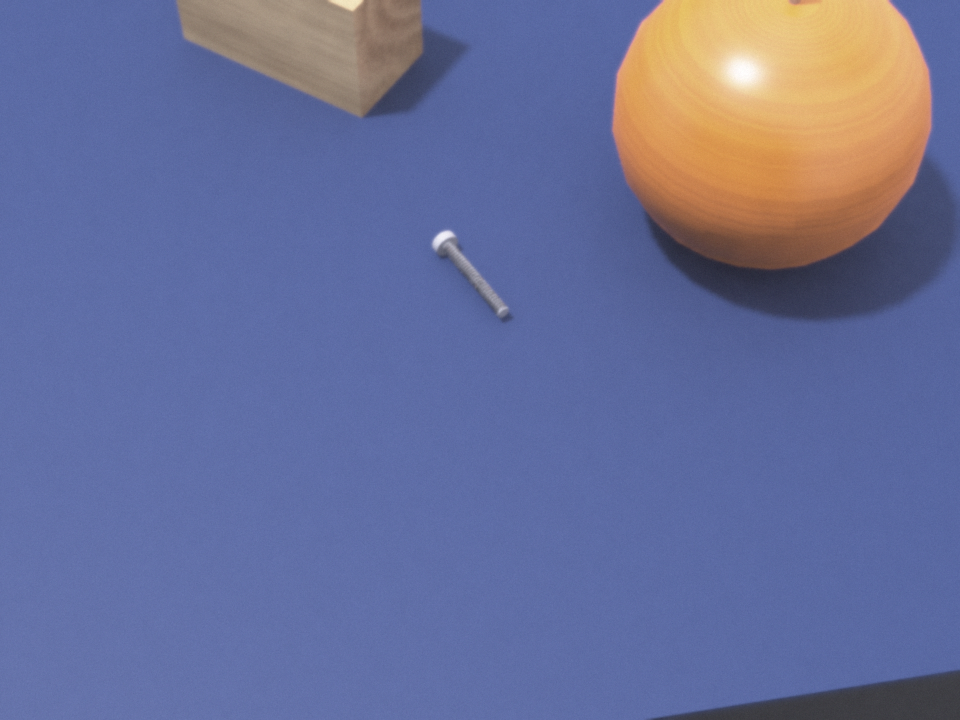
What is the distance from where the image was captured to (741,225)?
11.71 inches

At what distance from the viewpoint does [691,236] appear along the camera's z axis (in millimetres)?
309

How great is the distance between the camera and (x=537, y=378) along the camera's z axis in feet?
1.027

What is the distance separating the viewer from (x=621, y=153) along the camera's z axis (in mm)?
313

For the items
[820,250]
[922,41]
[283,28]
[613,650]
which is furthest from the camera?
[922,41]

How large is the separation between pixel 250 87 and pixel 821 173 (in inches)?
5.95

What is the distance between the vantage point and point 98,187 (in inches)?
13.60

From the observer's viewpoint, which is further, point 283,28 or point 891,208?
point 283,28

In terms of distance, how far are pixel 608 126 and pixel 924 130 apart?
0.084 metres

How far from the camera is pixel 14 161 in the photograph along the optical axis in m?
0.350

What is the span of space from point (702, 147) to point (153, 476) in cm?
13.0

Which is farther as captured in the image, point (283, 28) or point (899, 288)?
point (283, 28)

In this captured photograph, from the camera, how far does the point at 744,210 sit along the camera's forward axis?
0.294 meters

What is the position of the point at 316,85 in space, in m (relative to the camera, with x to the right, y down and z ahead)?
(-0.041, -0.068, 0.360)

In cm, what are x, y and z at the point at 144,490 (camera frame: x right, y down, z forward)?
(-6.8, 2.7, 29.6)

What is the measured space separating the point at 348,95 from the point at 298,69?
15mm

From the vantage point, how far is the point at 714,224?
0.300 m
